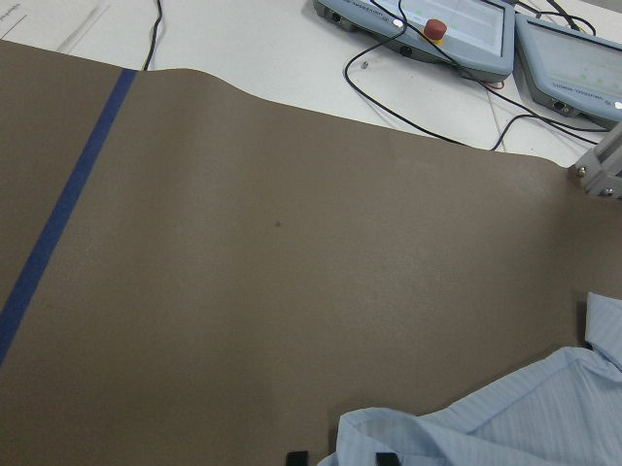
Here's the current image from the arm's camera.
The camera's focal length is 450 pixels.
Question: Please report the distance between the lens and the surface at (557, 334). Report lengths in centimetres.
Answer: 28.6 cm

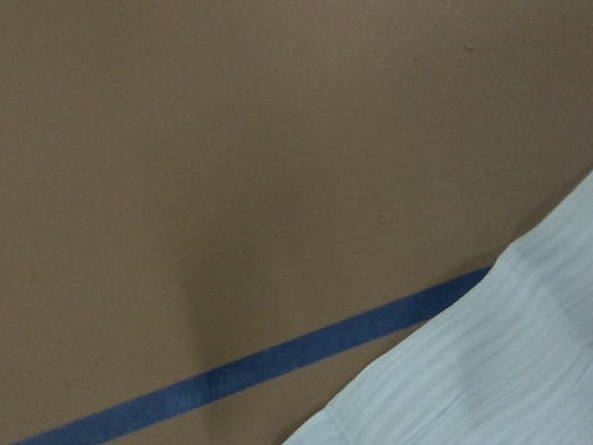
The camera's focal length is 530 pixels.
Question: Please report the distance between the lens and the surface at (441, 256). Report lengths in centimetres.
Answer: 19.1 cm

